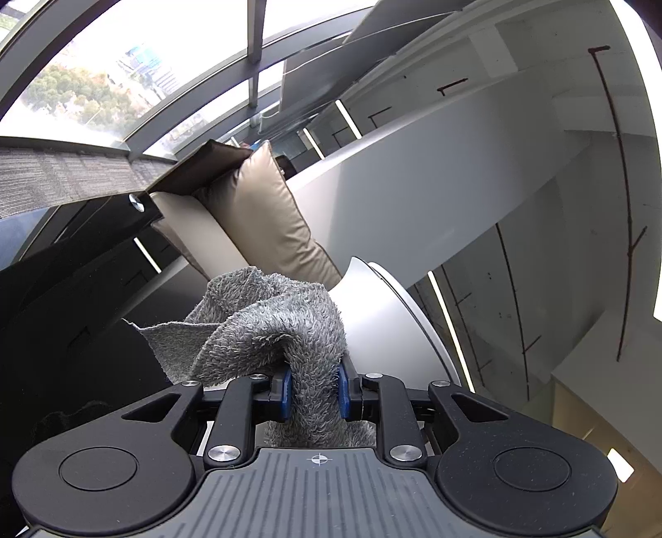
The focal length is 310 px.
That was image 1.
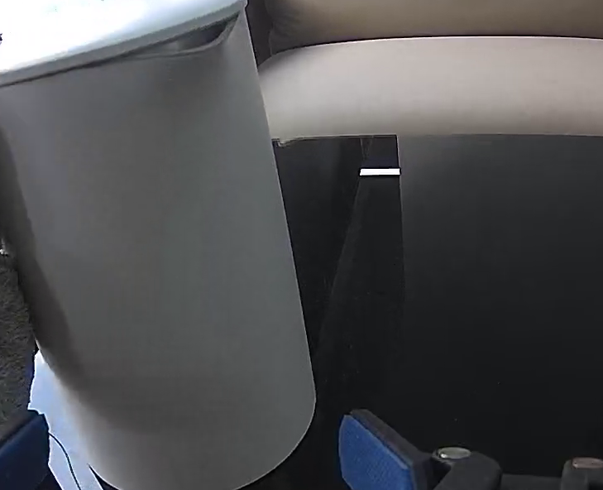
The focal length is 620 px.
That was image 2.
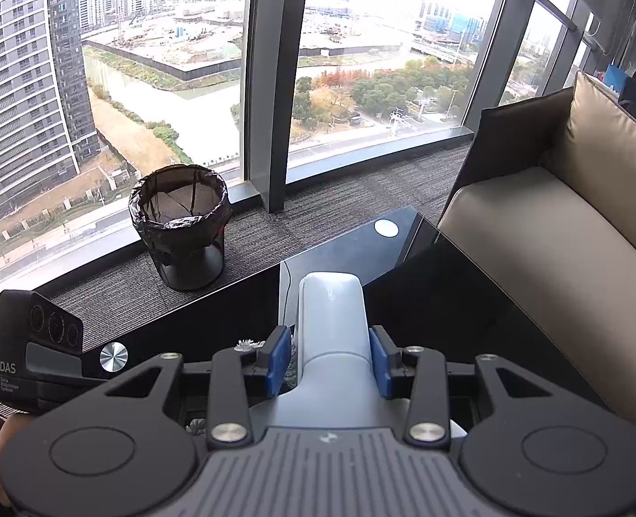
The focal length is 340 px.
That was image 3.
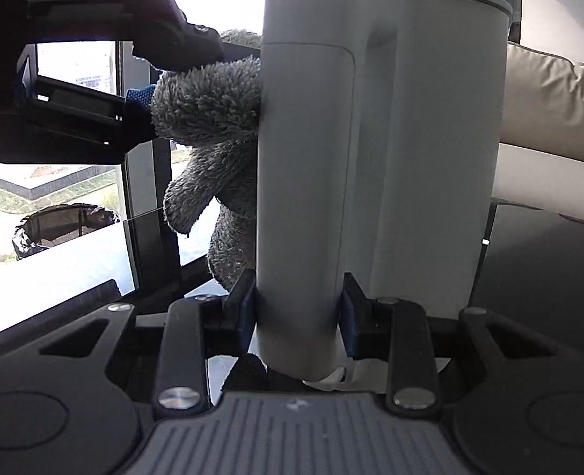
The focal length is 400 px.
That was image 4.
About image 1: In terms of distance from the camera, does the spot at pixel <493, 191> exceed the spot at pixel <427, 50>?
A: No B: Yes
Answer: A
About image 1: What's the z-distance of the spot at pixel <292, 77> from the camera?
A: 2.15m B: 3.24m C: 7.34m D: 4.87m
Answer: A
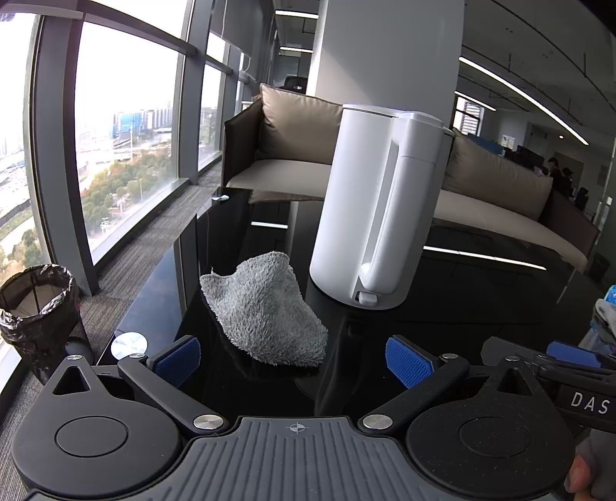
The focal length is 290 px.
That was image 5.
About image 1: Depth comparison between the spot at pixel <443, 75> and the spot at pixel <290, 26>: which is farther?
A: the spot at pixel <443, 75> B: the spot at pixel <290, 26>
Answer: A
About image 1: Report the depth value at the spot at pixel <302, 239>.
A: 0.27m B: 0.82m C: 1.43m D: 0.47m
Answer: C
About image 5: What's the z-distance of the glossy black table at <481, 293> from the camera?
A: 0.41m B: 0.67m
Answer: A
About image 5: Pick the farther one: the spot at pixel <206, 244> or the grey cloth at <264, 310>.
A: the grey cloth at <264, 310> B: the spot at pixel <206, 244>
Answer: B
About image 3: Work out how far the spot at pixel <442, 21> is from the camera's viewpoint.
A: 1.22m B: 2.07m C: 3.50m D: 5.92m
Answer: A
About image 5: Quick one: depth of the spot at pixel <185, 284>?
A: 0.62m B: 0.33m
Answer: B
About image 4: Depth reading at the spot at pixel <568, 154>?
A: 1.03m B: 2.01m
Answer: A
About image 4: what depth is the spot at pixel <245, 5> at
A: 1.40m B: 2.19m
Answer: A
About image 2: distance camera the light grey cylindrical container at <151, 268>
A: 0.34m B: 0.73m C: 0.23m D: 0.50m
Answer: C
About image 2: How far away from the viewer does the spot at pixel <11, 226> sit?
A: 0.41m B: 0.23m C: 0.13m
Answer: B
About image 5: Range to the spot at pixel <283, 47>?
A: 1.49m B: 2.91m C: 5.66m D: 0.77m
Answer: C
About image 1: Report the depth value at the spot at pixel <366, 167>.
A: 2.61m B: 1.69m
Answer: B
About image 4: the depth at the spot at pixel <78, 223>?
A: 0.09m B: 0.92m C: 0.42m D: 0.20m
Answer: B
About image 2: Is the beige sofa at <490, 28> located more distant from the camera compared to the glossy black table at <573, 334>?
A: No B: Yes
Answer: B
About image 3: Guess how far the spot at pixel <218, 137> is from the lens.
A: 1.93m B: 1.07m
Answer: B
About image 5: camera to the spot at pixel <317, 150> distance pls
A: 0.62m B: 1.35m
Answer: B
